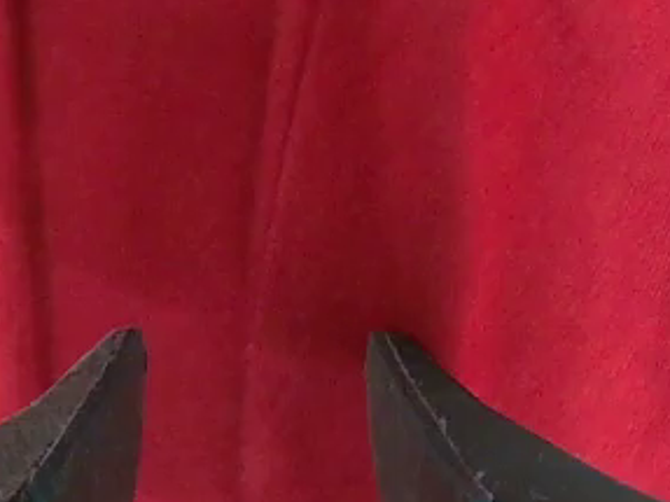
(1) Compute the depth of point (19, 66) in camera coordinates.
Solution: 15.3 centimetres
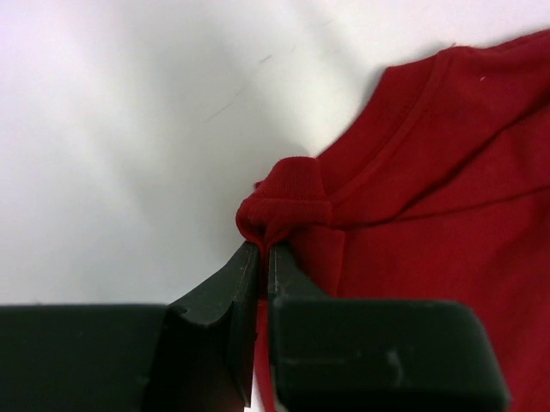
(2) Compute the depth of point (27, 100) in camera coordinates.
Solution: 15.7 centimetres
